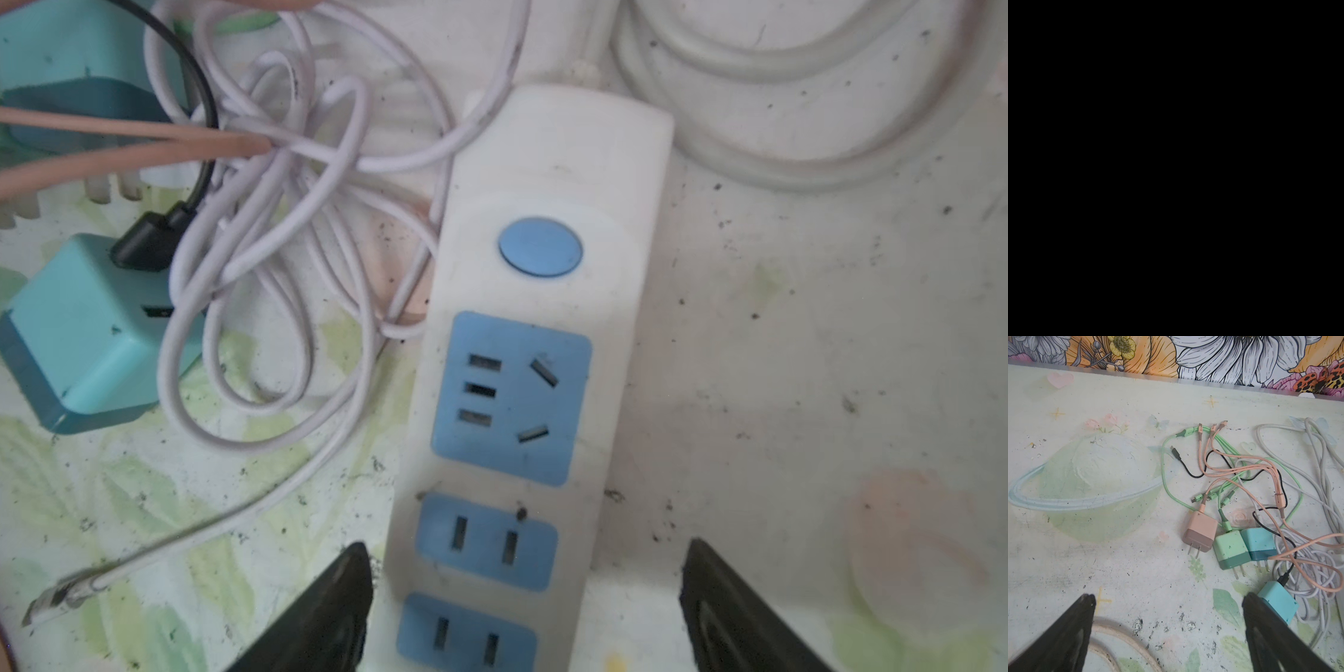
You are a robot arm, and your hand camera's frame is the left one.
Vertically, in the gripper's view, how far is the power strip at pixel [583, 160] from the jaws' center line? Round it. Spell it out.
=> Eight centimetres up
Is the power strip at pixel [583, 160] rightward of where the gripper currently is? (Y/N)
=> Y
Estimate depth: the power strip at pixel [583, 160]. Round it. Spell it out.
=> Nine centimetres
